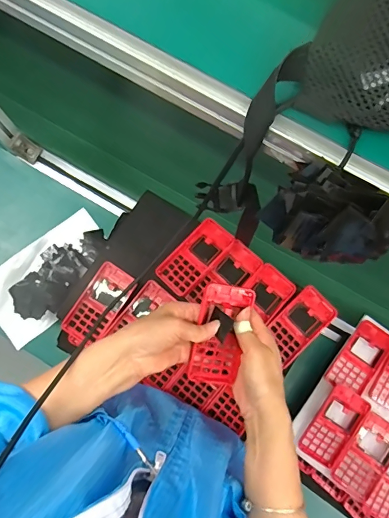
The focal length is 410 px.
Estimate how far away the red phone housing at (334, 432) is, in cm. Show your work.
Endpoints: (355, 393), (312, 458)
Physical span ≈ 12.4 cm
Span in the image = sqrt((355 - 312)^2 + (458 - 393)^2) = 78 px
Depth = focal length * physical span / span in the image = 410 * 12.4 / 78 = 65.2 cm
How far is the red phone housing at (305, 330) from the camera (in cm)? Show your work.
Endpoints: (336, 309), (282, 364)
Physical span ≈ 11.6 cm
Span in the image = sqrt((336 - 282)^2 + (364 - 309)^2) = 77 px
Depth = focal length * physical span / span in the image = 410 * 11.6 / 77 = 61.8 cm
